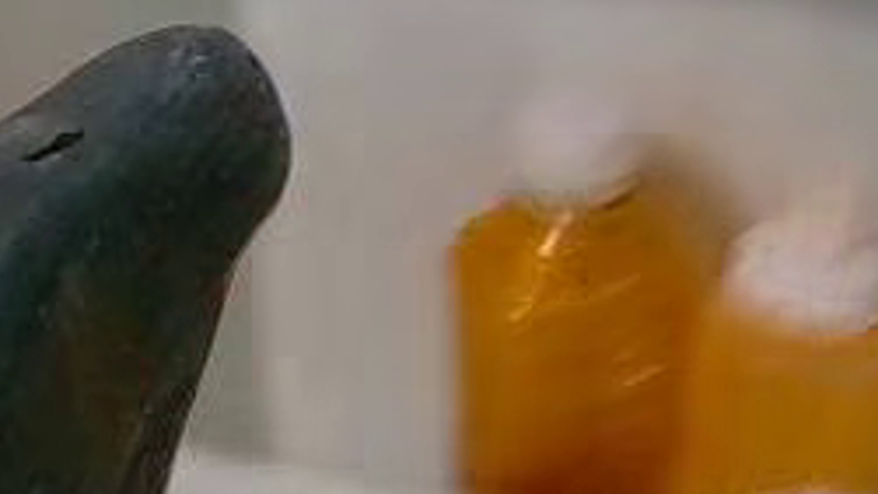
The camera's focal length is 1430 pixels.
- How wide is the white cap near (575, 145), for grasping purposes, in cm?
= 3.2
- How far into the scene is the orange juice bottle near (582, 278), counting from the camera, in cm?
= 32.7
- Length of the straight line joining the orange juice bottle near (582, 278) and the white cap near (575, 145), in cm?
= 3.1
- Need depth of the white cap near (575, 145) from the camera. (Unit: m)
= 0.330
